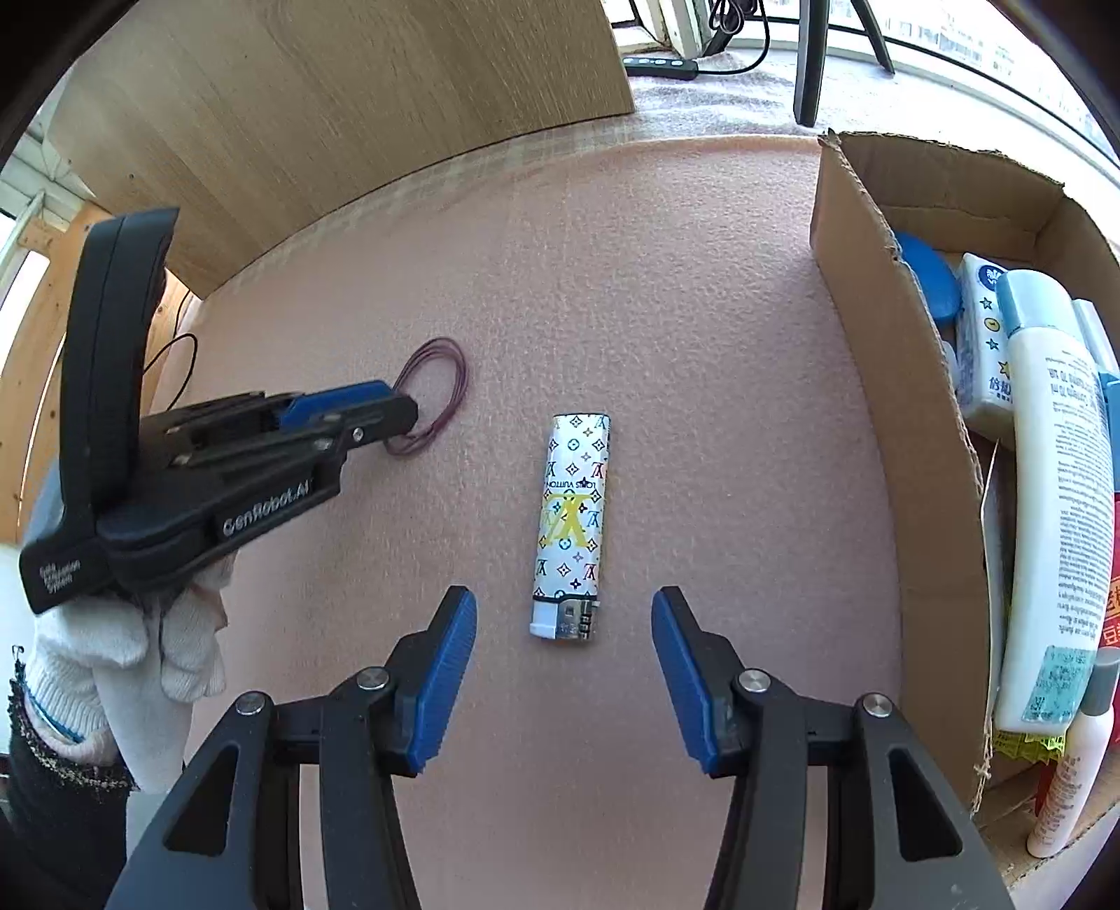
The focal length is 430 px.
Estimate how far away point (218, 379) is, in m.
0.292
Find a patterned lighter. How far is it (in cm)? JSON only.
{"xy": [569, 544], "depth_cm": 14.7}
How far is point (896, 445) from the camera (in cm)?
10.9
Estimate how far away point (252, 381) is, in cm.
26.3
